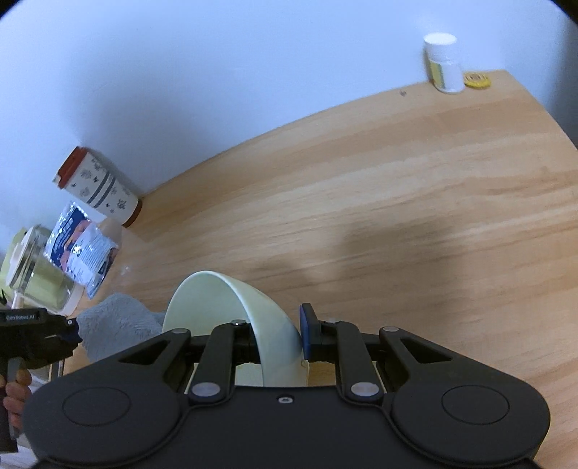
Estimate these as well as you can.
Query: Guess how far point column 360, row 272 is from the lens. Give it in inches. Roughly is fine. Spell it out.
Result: eight inches
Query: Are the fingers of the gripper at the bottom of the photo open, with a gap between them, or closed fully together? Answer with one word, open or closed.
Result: Open
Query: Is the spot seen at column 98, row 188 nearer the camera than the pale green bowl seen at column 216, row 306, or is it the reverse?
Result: the pale green bowl
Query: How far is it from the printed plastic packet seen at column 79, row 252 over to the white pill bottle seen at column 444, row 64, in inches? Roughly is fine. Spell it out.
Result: twenty-four inches
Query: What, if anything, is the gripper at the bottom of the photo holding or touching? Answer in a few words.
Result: The side of a pale bowl
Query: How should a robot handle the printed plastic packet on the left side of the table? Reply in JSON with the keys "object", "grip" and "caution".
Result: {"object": "printed plastic packet", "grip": "pinch it gently by an edge", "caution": "avoid squeezing hard or tearing it, and don't knock the jars beside it"}
